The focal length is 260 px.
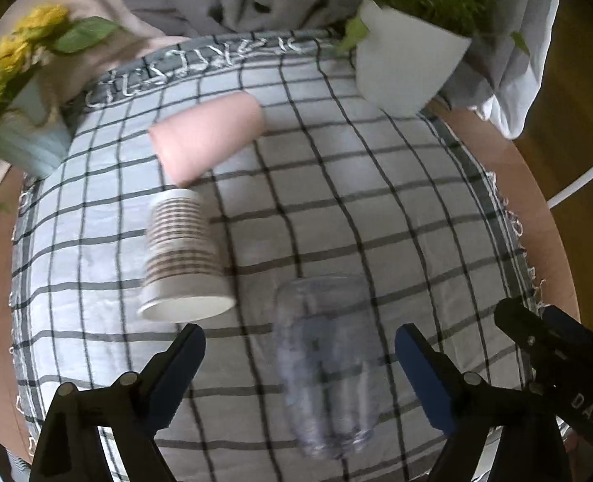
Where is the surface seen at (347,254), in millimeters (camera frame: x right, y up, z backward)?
(46, -12, -228)

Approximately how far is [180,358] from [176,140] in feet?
0.605

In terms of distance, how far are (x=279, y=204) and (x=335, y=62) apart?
293mm

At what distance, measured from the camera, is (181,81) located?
1.046 ft

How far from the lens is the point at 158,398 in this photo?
2.45 inches

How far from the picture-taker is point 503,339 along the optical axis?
200 millimetres

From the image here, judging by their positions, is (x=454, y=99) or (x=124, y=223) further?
(x=454, y=99)

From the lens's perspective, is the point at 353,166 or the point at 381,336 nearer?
the point at 381,336

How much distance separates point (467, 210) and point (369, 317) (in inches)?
7.22

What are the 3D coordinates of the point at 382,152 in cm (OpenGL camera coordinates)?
(10.0, 10.4, -27.5)

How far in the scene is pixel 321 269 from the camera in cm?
22.2

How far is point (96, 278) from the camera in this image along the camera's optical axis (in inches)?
8.09

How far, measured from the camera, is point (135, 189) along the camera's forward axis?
0.809 feet

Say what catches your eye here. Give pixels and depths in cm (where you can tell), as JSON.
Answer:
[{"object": "white plant pot", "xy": [406, 71], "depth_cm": 23.4}, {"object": "clear plastic cup", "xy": [327, 365]}, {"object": "brown-striped paper cup", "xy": [184, 262], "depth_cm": 15.6}, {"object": "pink cup", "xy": [209, 135], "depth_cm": 21.4}, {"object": "checked cloth", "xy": [385, 208], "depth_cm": 24.8}]

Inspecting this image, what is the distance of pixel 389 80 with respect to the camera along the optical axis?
26.0cm

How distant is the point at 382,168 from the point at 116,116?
0.401 m

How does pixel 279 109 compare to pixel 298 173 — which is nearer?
pixel 298 173

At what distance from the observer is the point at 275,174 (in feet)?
0.842
